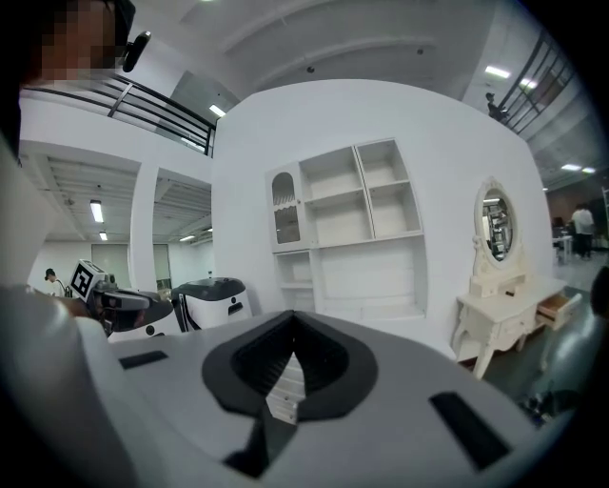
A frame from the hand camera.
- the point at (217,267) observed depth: 1.69 m.
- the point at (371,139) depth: 0.96 m.
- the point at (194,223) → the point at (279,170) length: 4.13 m.
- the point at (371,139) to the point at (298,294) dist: 1.47 m.
